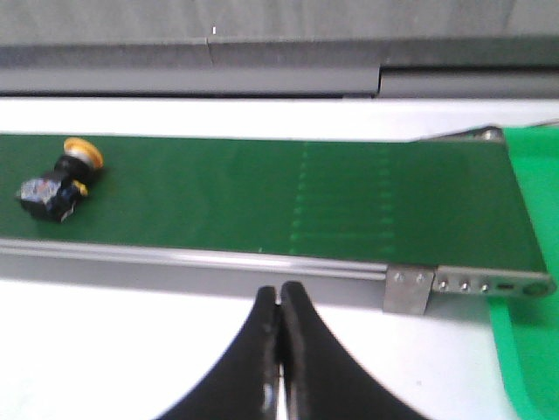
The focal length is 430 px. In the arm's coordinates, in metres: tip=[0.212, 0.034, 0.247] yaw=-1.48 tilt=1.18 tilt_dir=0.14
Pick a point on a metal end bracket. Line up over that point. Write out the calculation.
Metal end bracket: pixel (409, 288)
Going straight down, the gripper lands: below the picture
Gap right in the picture: about 0.074 m
Gap up in the picture: about 0.125 m
Picture right, in the arm's axes = (cos(yaw), sin(yaw)) = (cos(-1.48), sin(-1.48)) = (0.091, -0.996)
Picture up, in the arm's axes = (-sin(yaw), cos(yaw)) = (0.996, 0.091)
Move = gap right * picture right + gap up * picture up = 0.074 * (0.091, -0.996) + 0.125 * (0.996, 0.091) = (0.131, -0.062) m
Target = tip + move = (0.212, 0.034) + (0.131, -0.062) = (0.343, -0.028) m
Distance to move = sqrt(0.131^2 + (-0.062)^2) = 0.145 m
Lined up before the move (within 0.02 m)? 0.145 >= 0.02, so no
